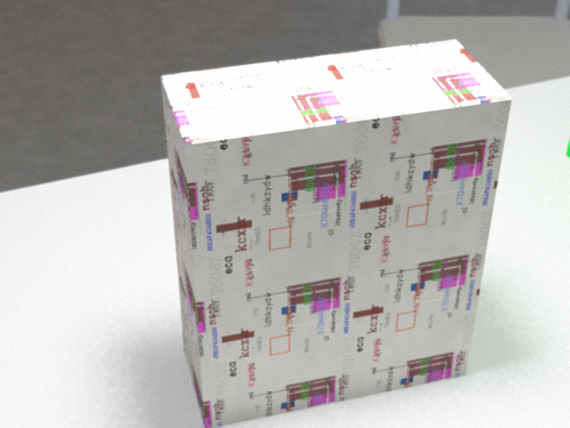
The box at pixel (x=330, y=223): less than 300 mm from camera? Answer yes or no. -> No.
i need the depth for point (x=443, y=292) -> Looks like 503 mm.
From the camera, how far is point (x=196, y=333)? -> I'd say 481 mm.
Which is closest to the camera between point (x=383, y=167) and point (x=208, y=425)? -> It's point (x=383, y=167).
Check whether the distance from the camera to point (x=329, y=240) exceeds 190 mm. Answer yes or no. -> Yes.
